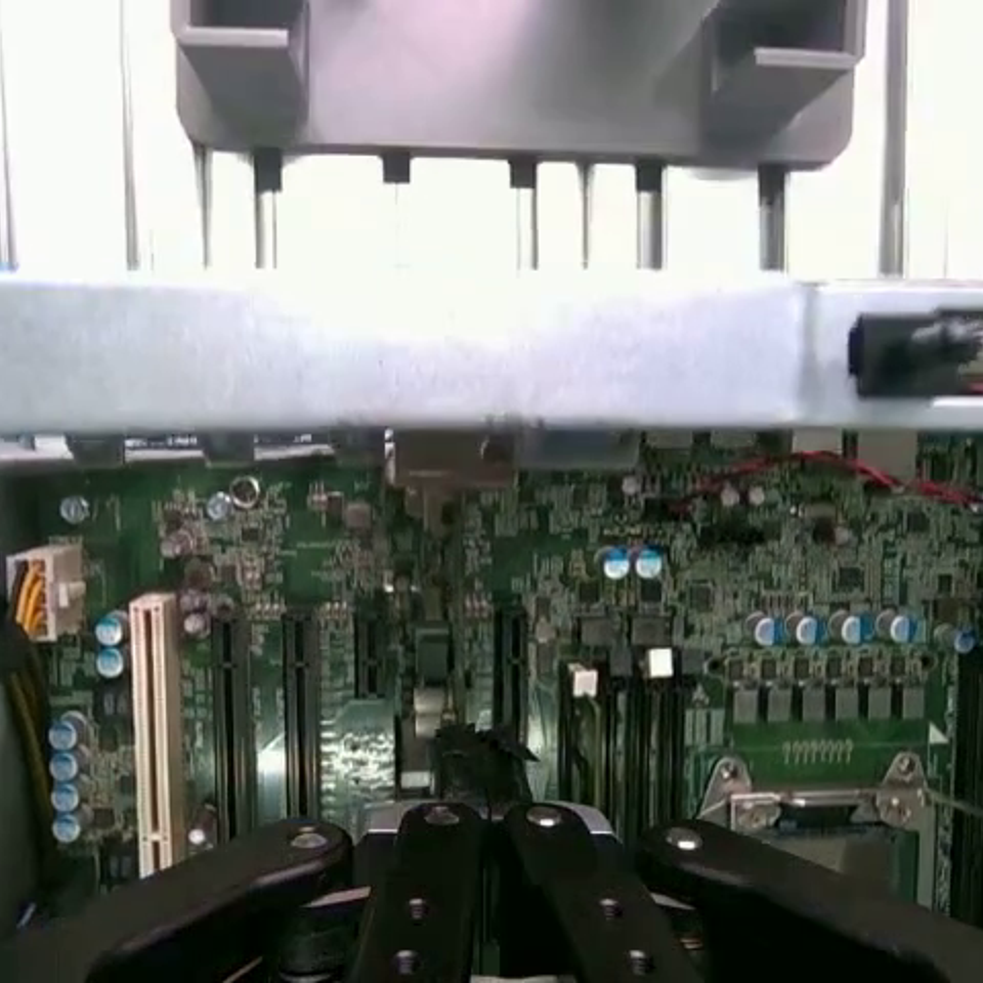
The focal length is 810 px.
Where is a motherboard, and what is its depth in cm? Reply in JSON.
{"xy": [713, 625], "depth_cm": 24.2}
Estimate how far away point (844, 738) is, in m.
0.25
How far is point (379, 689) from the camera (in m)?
0.23
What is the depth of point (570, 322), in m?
0.09
